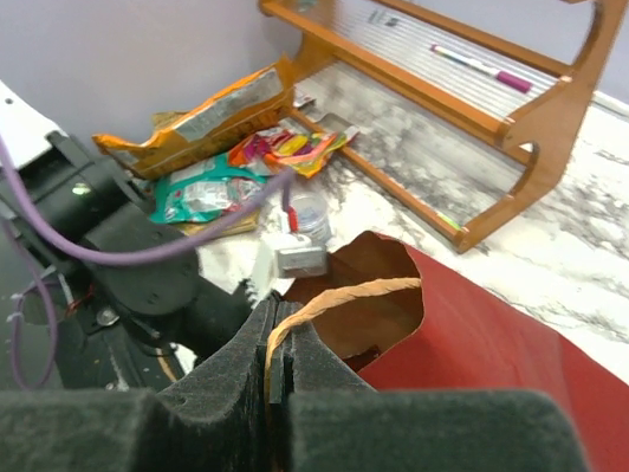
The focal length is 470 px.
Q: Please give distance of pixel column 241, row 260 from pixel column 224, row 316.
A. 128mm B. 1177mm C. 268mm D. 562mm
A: C
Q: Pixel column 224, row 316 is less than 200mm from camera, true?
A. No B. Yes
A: A
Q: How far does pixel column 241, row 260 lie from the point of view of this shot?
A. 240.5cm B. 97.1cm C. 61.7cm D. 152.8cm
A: C
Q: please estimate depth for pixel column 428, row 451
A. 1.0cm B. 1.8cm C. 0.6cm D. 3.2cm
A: D
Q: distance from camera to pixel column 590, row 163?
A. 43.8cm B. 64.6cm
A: B
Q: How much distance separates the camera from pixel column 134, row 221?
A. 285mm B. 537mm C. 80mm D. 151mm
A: A
